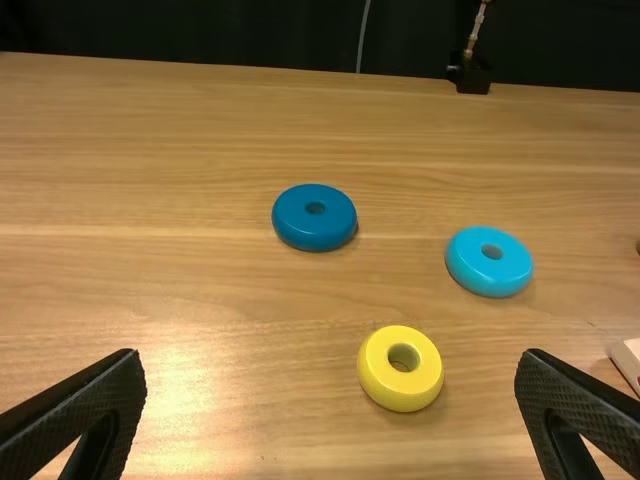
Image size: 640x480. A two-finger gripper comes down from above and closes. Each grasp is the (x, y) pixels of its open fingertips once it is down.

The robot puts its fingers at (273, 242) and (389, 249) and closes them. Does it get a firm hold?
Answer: No

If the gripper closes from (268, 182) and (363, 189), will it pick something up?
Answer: No

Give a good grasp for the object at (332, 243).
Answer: [[258, 217], [368, 228]]

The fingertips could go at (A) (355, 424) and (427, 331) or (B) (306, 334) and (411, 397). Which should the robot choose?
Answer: A

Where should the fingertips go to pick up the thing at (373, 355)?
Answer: [[342, 346], [455, 404]]

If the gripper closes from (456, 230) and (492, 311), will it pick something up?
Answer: Yes

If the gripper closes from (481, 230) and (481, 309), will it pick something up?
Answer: Yes

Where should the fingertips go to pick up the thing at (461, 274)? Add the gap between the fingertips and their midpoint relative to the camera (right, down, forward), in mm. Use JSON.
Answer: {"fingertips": [[434, 242], [539, 294]], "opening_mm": 83, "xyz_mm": [122, 22, 295]}

